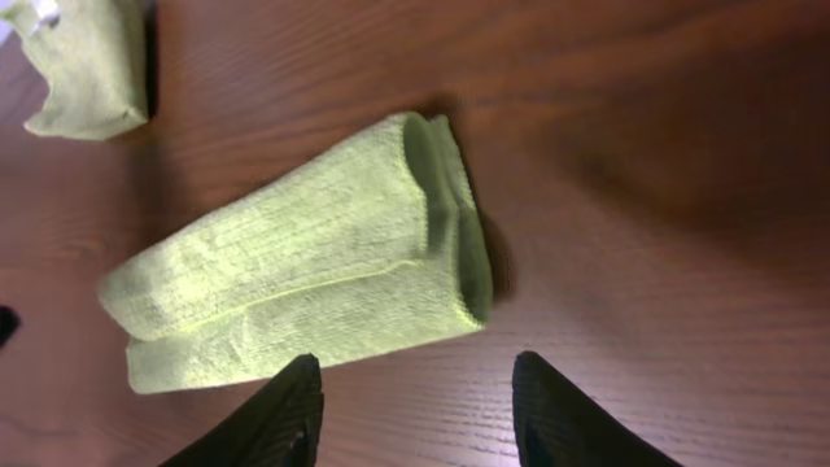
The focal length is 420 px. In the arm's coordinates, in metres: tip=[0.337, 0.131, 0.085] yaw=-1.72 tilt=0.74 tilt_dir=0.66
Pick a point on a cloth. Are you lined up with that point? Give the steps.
Cloth: at (332, 270)
Going straight down, the gripper lands at: (539, 326)
Error right in the picture ≈ -0.096 m
Error up in the picture ≈ 0.021 m
Picture right, in the arm's axes = (cos(yaw), sin(yaw)) = (cos(-1.72), sin(-1.72)) = (-0.149, -0.989)
Picture up, in the arm's axes = (-sin(yaw), cos(yaw)) = (0.989, -0.149)
Move = error right × picture right + error up × picture up = -0.096 × (-0.149, -0.989) + 0.021 × (0.989, -0.149) = (0.035, 0.092) m
Goal = tip + move = (0.337, 0.131) + (0.035, 0.092) = (0.372, 0.223) m
Distance to move = √(0.035² + 0.092²) = 0.098 m
Lined up (within 0.02 m)? 0.098 ≥ 0.02, so no
